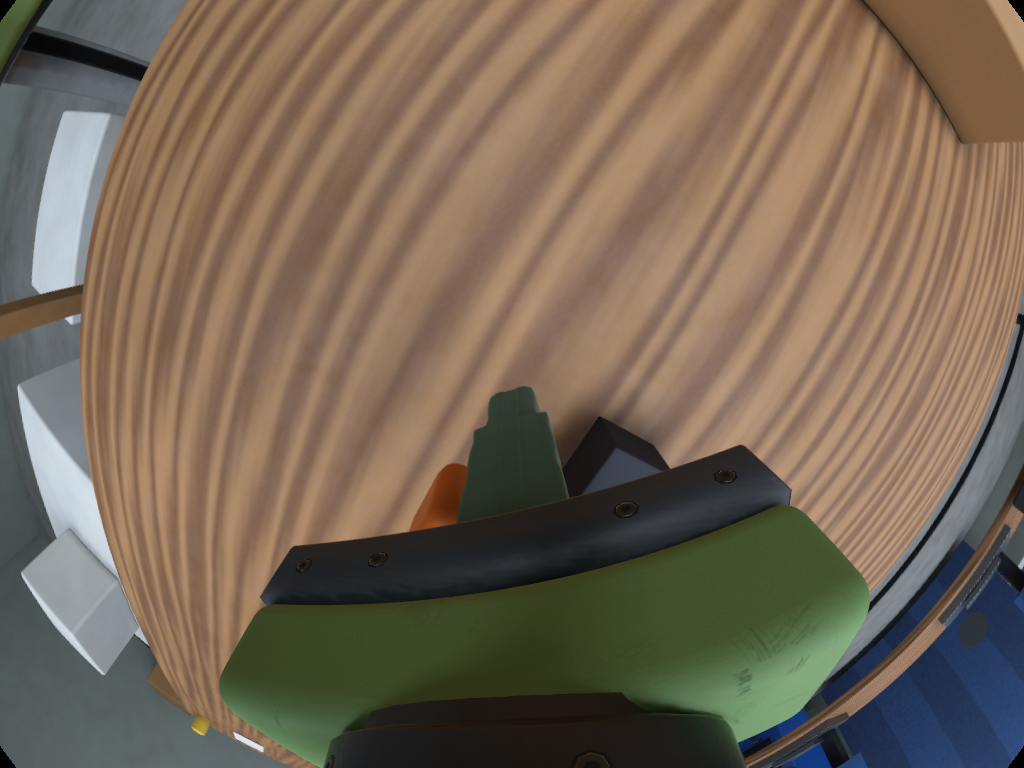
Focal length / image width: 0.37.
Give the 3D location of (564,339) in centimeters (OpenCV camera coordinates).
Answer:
(3.9, -3.3, 27.5)

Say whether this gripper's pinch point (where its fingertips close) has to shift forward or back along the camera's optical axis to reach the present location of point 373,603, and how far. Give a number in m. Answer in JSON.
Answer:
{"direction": "back", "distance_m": 0.126}

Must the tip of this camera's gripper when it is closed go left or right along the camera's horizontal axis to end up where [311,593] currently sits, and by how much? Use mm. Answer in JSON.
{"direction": "left", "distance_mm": 43}

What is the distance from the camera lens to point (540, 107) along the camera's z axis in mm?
220

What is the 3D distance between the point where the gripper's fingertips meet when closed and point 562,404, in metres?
0.11

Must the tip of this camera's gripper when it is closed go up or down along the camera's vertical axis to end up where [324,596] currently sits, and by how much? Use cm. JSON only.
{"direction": "down", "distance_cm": 2.8}

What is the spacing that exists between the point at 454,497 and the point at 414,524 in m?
0.03

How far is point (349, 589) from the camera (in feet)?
0.20

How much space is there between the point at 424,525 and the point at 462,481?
32 mm

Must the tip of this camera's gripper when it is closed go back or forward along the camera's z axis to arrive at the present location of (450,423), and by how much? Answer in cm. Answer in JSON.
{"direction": "forward", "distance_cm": 11.1}

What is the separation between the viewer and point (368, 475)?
313 mm

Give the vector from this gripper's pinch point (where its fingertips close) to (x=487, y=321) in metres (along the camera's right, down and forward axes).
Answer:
(-0.020, -0.059, 0.086)

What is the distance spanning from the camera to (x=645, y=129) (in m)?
0.22

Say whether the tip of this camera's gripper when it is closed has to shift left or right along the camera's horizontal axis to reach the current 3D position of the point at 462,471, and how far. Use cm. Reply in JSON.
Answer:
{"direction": "left", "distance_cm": 2.7}

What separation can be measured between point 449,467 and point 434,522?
0.04m

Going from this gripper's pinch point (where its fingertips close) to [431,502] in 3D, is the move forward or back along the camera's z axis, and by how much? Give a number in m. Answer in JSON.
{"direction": "back", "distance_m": 0.022}

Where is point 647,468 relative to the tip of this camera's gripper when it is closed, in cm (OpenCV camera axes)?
(9.2, 4.5, 6.3)

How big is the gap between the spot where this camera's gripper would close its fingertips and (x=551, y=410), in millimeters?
112

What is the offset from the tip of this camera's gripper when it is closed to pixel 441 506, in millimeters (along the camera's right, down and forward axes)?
(-33, 39, -29)

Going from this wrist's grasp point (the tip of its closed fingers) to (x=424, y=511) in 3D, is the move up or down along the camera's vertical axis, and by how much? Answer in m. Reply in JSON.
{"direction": "down", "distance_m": 0.045}
